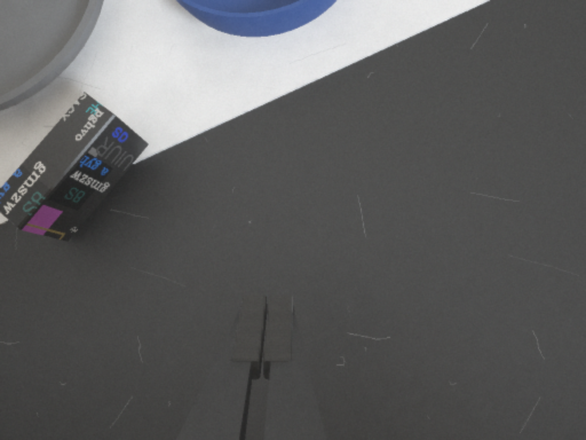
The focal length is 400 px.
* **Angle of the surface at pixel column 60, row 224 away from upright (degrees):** 0 deg
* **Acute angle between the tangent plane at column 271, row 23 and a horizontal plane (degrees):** 78 deg
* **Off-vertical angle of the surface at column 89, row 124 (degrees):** 90 deg
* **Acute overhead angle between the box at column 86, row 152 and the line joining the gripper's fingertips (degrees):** 52 deg
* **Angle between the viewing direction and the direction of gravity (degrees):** 14 deg
